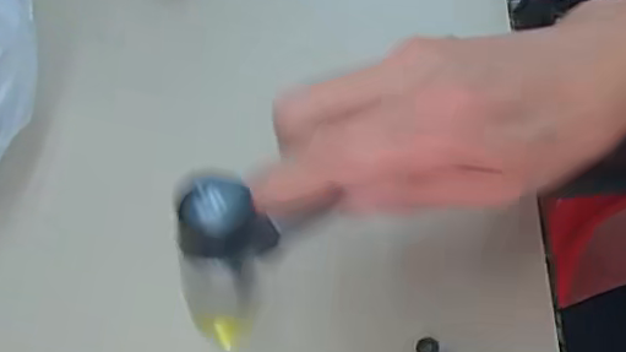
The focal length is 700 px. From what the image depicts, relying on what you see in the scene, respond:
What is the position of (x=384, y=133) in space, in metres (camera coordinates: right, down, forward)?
(0.023, -0.014, 0.224)

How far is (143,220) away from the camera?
1.195 feet

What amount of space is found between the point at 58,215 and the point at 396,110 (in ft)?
0.678

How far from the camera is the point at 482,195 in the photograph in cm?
23.4

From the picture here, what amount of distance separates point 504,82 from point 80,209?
0.752ft

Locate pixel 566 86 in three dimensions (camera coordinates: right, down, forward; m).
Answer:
(0.086, -0.030, 0.229)

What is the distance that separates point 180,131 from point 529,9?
331mm

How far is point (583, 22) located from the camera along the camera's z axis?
252mm

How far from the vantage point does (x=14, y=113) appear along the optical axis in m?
0.345

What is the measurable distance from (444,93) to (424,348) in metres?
0.110

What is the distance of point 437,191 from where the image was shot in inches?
9.20

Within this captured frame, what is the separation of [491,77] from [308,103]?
0.062m

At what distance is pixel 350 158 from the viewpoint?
22.9 centimetres

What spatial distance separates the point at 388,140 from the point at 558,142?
0.189 ft

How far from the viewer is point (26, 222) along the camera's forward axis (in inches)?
14.01

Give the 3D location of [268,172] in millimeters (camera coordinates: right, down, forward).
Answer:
(-14, -1, 240)

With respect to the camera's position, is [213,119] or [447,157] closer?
[447,157]

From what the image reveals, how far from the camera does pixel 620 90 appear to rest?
234mm

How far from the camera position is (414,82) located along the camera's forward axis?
225 millimetres
